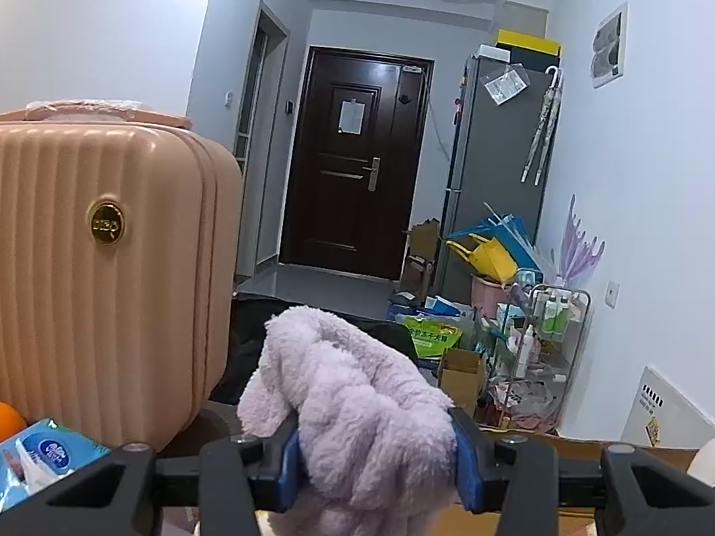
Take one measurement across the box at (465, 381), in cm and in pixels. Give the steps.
Physical size ≈ 19.1 cm
Edges: (438, 373), (482, 387)
Size in the image = sqrt((482 - 438)^2 + (387 - 373)^2) = 46 px
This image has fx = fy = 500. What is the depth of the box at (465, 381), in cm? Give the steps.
Distance from the camera = focal length * physical size / size in the image = 500 * 19.1 / 46 = 207.6 cm
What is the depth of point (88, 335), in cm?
28.0
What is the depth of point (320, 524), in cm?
11.8
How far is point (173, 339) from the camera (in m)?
0.298
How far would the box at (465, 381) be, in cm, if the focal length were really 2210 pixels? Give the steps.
Distance from the camera = focal length * physical size / size in the image = 2210 * 19.1 / 46 = 917.6 cm
